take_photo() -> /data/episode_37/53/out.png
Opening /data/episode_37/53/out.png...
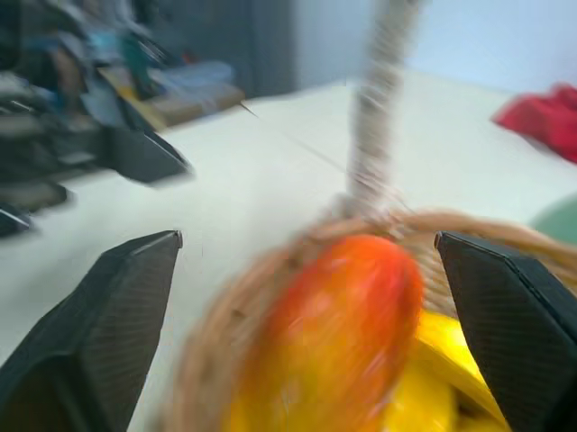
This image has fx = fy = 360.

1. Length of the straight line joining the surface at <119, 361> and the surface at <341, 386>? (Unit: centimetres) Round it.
7
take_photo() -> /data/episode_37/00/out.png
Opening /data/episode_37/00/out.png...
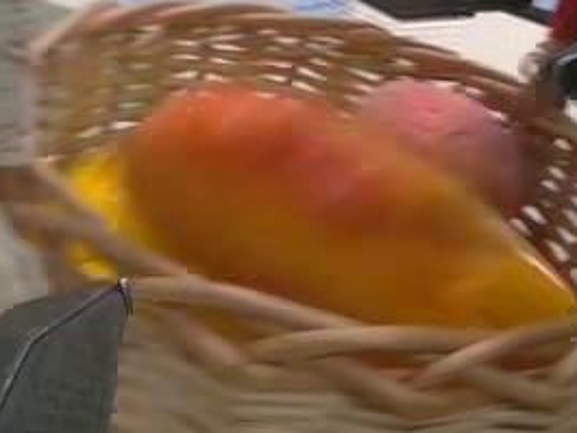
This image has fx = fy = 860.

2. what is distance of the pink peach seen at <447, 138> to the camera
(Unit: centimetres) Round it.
28
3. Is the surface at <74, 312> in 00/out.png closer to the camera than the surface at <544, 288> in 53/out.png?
No.
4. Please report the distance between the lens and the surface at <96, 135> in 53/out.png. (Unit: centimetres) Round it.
17
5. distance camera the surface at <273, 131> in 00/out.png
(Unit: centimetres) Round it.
23
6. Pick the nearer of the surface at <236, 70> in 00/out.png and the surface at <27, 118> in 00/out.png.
surface at <27, 118> in 00/out.png
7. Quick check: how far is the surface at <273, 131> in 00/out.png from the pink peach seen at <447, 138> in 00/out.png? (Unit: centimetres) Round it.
8
